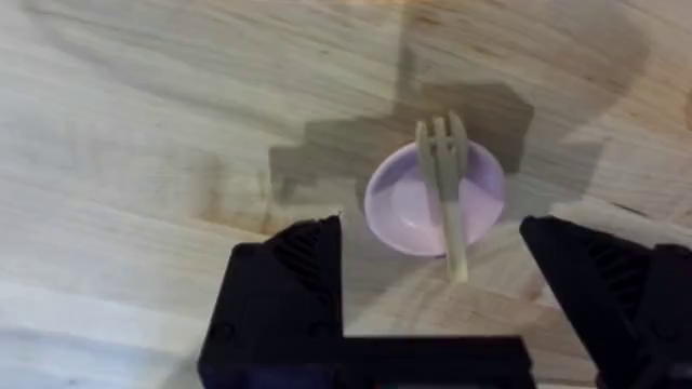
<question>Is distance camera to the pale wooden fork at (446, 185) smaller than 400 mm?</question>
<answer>Yes</answer>
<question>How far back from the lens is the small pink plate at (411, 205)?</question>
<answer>~232 mm</answer>
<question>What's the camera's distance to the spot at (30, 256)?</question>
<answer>~250 mm</answer>
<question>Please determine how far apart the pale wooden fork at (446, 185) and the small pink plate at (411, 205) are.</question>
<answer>~29 mm</answer>
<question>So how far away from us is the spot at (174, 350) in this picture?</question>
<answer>~306 mm</answer>
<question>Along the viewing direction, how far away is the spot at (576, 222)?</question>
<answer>~247 mm</answer>
